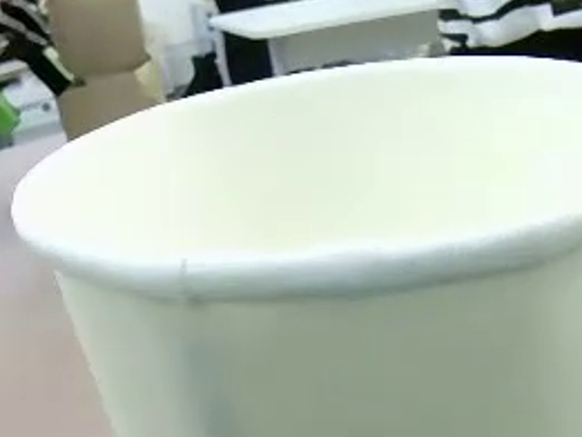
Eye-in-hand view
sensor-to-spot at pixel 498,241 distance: 6.2 cm
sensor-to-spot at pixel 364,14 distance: 177.0 cm
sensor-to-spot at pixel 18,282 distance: 55.1 cm
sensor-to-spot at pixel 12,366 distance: 42.8 cm
